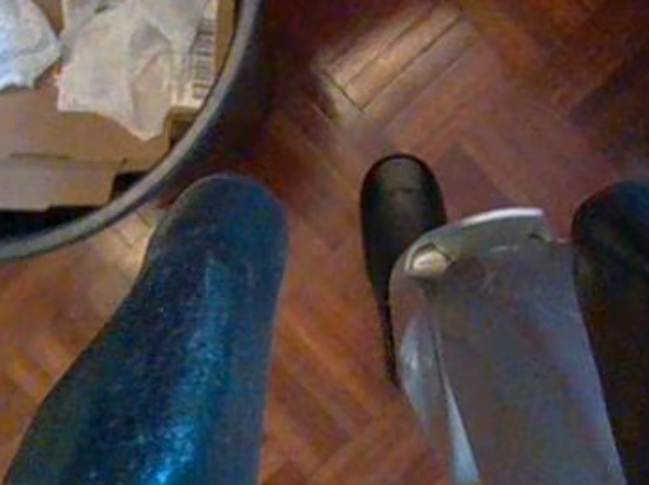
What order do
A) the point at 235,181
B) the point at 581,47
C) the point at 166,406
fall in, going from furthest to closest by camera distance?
the point at 581,47 > the point at 235,181 > the point at 166,406

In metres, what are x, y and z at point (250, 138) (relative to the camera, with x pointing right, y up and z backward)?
(-0.064, 0.089, -0.634)

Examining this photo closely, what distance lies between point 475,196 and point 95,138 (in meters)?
0.309

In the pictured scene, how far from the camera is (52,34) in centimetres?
49.8

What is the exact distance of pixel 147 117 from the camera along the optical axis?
50.1cm

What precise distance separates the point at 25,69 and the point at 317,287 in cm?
28.6

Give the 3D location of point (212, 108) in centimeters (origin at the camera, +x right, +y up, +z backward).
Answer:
(-5.6, 6.7, -37.2)

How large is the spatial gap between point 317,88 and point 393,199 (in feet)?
0.391

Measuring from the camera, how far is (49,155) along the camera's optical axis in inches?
19.77

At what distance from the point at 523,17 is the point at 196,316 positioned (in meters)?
0.620

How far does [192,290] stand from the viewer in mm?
73

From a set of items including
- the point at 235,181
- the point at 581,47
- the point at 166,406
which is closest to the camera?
the point at 166,406

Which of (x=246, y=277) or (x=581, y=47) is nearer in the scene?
(x=246, y=277)

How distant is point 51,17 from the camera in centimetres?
50.2

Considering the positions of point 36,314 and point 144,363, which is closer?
point 144,363

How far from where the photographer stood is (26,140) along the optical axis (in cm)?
49.7

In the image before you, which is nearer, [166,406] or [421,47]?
[166,406]

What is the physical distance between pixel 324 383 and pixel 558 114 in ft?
1.001

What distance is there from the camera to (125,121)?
0.500m

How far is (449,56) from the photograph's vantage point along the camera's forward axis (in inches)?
24.83

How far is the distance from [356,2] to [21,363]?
0.424m

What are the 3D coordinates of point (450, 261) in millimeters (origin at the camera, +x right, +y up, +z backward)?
(59, -9, -349)

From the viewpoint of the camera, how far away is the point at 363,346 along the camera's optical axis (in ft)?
2.109
